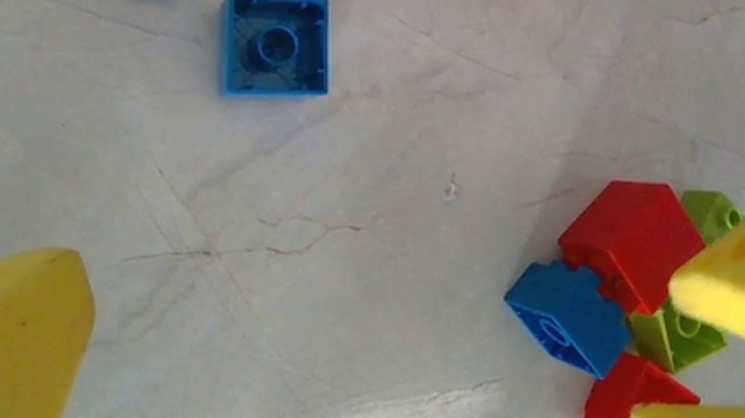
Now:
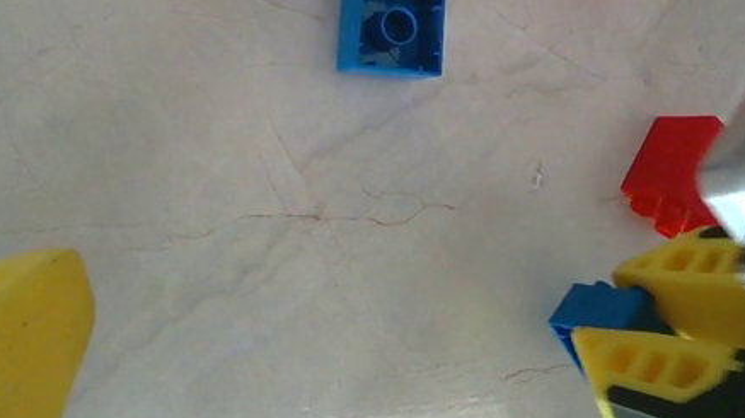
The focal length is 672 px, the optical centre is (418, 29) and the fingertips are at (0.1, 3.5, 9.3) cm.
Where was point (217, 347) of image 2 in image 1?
[101, 401]
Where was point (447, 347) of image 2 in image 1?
[362, 375]
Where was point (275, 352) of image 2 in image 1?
[168, 400]
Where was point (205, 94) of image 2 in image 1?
[73, 133]
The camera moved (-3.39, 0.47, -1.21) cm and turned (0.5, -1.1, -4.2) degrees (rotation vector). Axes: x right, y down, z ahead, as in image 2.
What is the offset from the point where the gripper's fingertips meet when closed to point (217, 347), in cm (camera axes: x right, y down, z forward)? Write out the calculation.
In image 1: (101, 401)
Lens distortion: small
With the camera's turn undone = (101, 401) rotated by (-0.5, 1.1, 4.2) degrees = (89, 382)
Disparity in x = 89 - 217 = -128 px
Pixels from centre = 89 - 418 = -329 px
Depth = (focal length · move right - pixels from centre · move ahead) / disparity = (672 · (-3.39) - (-329) · (-1.21)) / (-128) = (-2278.08 - 398.09) / (-128) = -2676.17 / (-128) = 20.9 cm
Right of the camera = (x - centre x) · depth / focal length = (217 - 418) · 20.9 / 672 = -6.3 cm
Down from the camera = (y - centre y) · depth / focal length = (347 - 29) · 20.9 / 672 = 9.9 cm
From the fingertips = (right, down, depth) - fingertips = (-6.3, 9.9, 20.9) - (0.1, 3.5, 9.3) = (-6.4, 6.4, 11.6) cm
Between the fingers? no
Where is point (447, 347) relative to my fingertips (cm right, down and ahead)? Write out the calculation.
In image 1: (362, 375)
Lens distortion: small
With the camera's turn undone = (362, 375) rotated by (-0.5, 1.1, 4.2) degrees = (349, 377)
Disparity in x = 349 - 447 = -98 px
Pixels from centre = 349 - 418 = -69 px
Depth = (focal length · move right - pixels from centre · move ahead) / disparity = (672 · (-3.39) - (-69) · (-1.21)) / (-98) = (-2278.08 - 83.49) / (-98) = -2361.57 / (-98) = 24.1 cm
Right of the camera = (x - centre x) · depth / focal length = (447 - 418) · 24.1 / 672 = 1.0 cm
Down from the camera = (y - centre y) · depth / focal length = (347 - 29) · 24.1 / 672 = 11.4 cm
From the fingertips = (right, down, depth) - fingertips = (1.0, 11.4, 24.1) - (0.1, 3.5, 9.3) = (0.9, 7.9, 14.8) cm
Between the fingers? no
